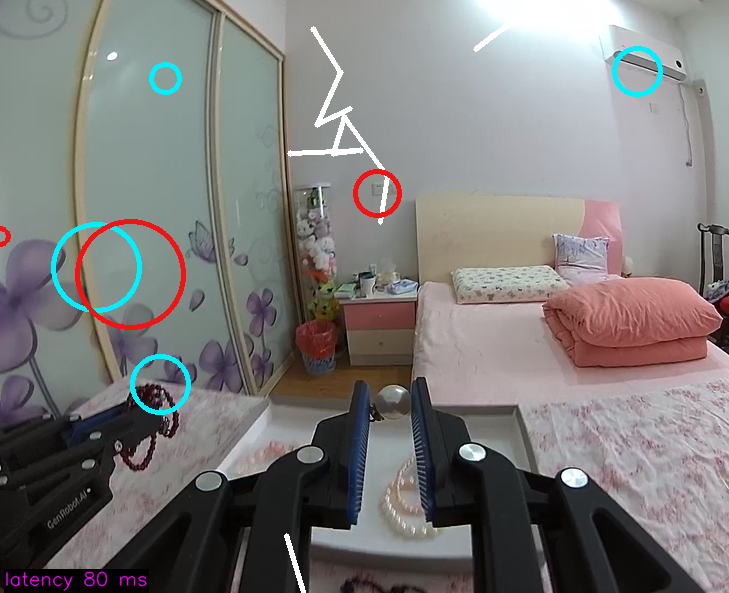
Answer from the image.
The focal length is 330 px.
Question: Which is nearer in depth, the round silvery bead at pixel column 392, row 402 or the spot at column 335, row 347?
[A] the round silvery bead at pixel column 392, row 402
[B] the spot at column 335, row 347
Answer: [A] the round silvery bead at pixel column 392, row 402

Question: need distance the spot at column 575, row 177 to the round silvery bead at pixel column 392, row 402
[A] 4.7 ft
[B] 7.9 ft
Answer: [B] 7.9 ft

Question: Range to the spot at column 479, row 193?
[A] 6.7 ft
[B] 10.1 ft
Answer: [A] 6.7 ft

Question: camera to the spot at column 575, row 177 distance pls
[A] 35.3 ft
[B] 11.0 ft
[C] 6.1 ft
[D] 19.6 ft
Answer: [C] 6.1 ft

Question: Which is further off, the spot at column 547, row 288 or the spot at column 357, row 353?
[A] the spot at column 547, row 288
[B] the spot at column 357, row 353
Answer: [B] the spot at column 357, row 353

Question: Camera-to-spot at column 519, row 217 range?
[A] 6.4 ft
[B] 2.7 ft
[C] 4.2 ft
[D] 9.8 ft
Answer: [A] 6.4 ft

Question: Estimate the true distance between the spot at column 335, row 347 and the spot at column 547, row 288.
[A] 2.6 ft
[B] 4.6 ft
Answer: [B] 4.6 ft

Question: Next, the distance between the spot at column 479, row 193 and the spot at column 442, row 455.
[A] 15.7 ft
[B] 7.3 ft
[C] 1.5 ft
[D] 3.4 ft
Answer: [B] 7.3 ft

